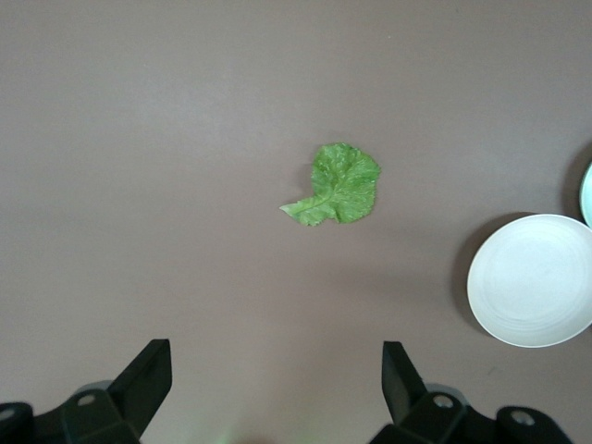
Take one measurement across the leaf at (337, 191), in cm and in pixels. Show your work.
Actual size ≈ 14.1 cm
Opposite edges: (315, 225), (363, 152)
Apparent size = √((363 − 315)² + (225 − 152)²) = 87 px
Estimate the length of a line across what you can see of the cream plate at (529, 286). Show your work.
Actual size ≈ 22.1 cm
Opposite edges: (529, 215), (529, 346)
Apparent size = 346 − 215 = 131 px
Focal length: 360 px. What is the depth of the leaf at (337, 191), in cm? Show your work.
Distance from the camera = focal length × actual size ÷ apparent size = 360 × 14.1 ÷ 87 = 58.3 cm
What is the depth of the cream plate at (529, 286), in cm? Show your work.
Distance from the camera = focal length × actual size ÷ apparent size = 360 × 22.1 ÷ 131 = 60.7 cm
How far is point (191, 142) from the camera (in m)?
0.594
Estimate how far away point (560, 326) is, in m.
0.593
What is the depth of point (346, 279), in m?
0.620
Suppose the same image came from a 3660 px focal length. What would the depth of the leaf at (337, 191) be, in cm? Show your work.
Distance from the camera = focal length × actual size ÷ apparent size = 3660 × 14.1 ÷ 87 = 593.2 cm
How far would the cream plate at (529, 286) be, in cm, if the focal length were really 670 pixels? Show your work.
Distance from the camera = focal length × actual size ÷ apparent size = 670 × 22.1 ÷ 131 = 113.0 cm
